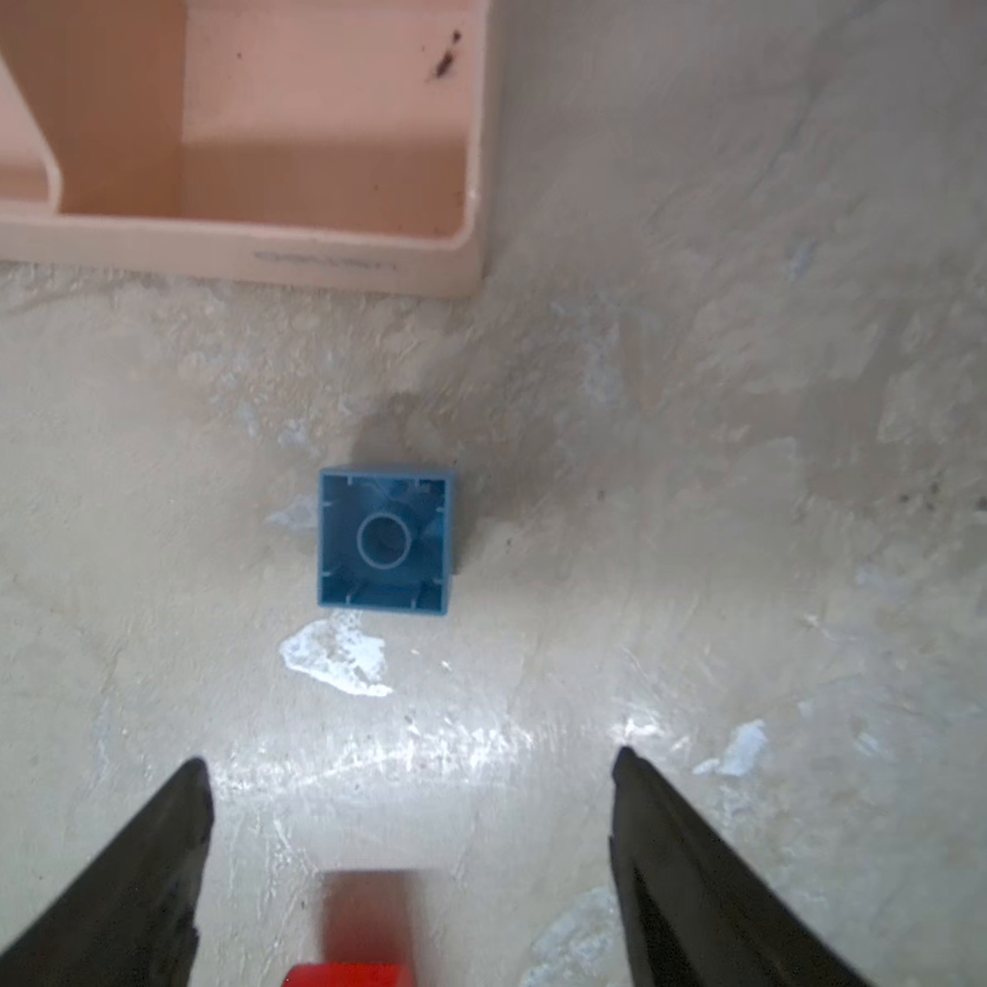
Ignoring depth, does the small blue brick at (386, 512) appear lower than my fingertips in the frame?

No

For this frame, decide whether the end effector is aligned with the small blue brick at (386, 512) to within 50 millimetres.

Yes

